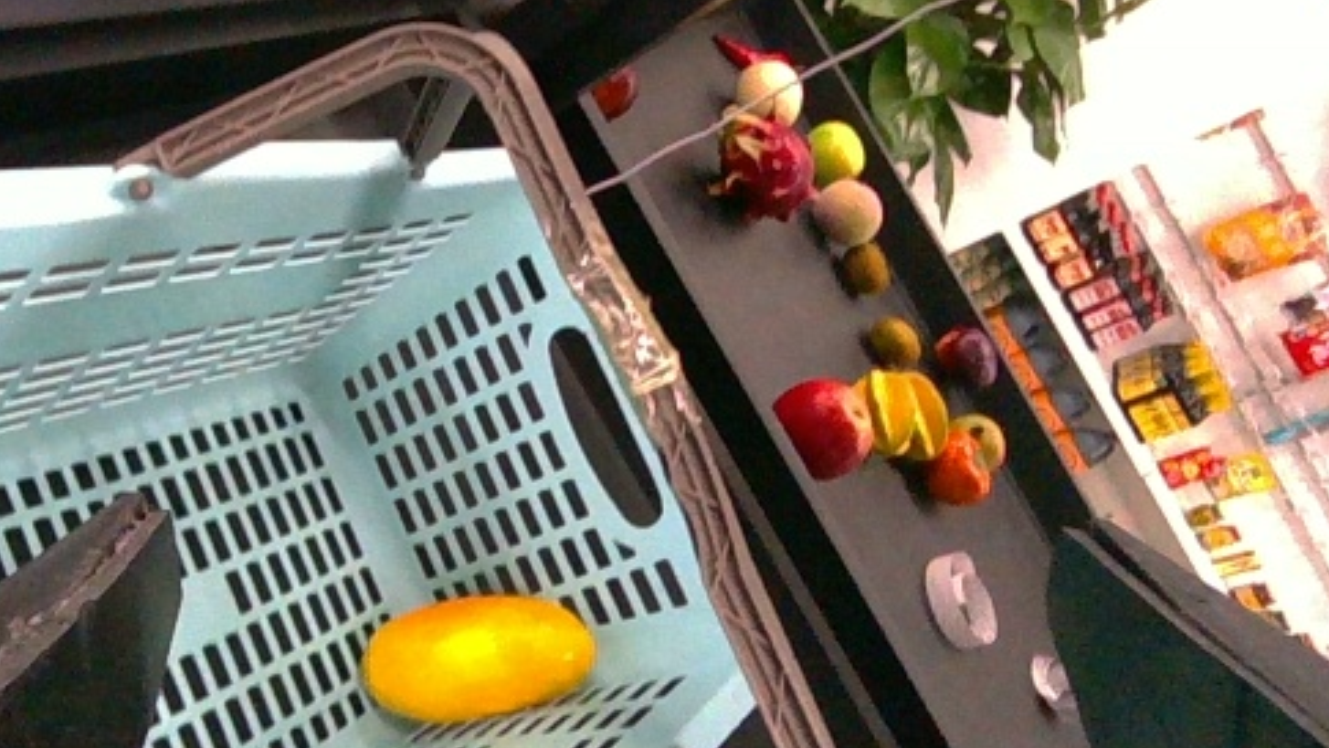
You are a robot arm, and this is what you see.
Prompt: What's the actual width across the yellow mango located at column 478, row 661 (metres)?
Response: Around 0.061 m across.

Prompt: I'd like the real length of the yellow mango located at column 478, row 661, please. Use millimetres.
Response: My estimate is 123 mm.

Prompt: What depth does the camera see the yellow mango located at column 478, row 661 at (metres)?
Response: Looks like 0.559 m.

